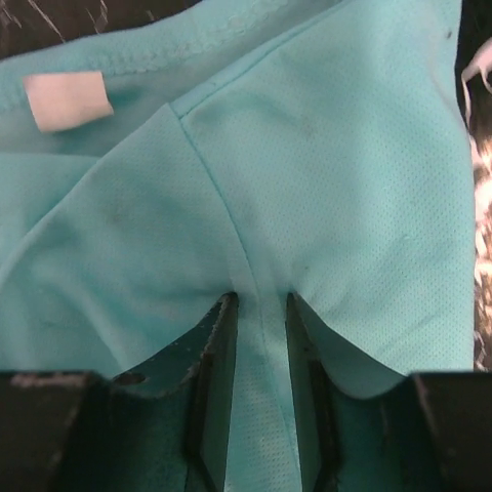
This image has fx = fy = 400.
(1) What's the distance from the claw tips to the mint-teal shirt at (322,164), in millimetres? Answer in JSON.
Solution: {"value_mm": 55}
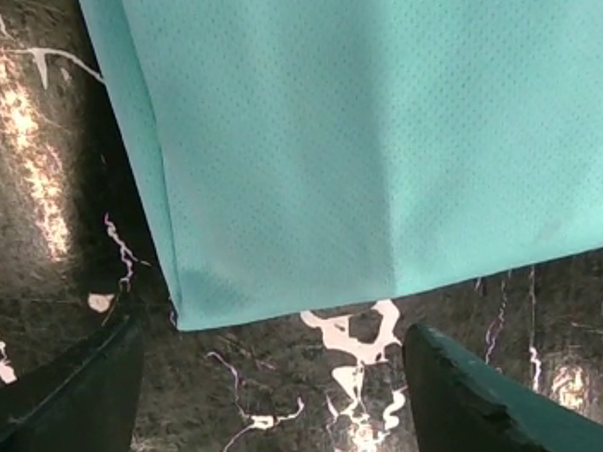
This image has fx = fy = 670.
(2) What's the distance from the claw tips to the mint-teal t-shirt at (420,62), in millimetres? Answer in JSON.
Solution: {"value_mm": 68}
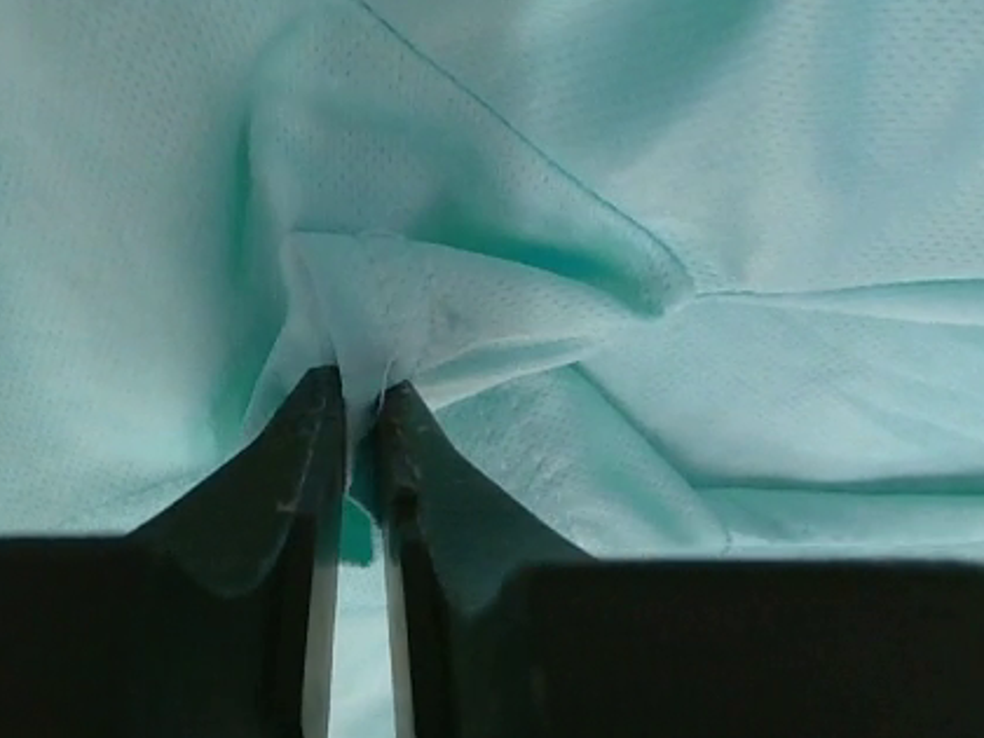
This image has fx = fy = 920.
(3) What's the distance from the claw tips to the cloth at (394,305), in millimetres? Answer in JSON.
Solution: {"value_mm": 15}
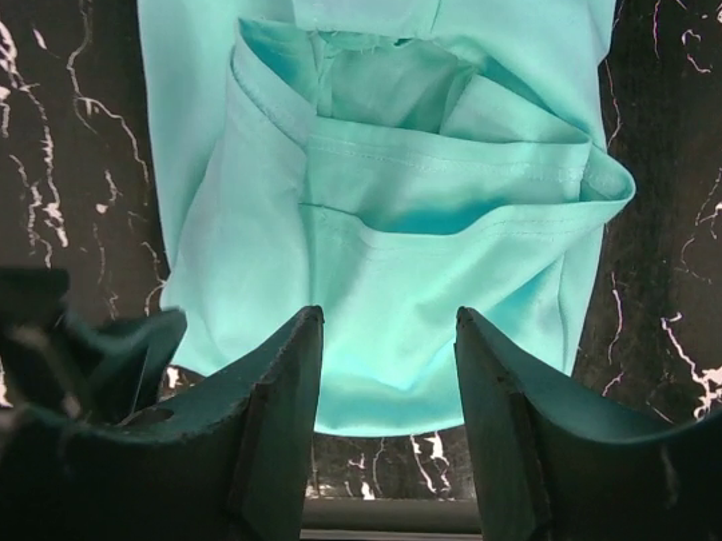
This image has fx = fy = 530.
(4) What's the distance from the claw tips to the folded cloth at (401,194), in millimetres? Answer in JSON.
Solution: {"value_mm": 108}
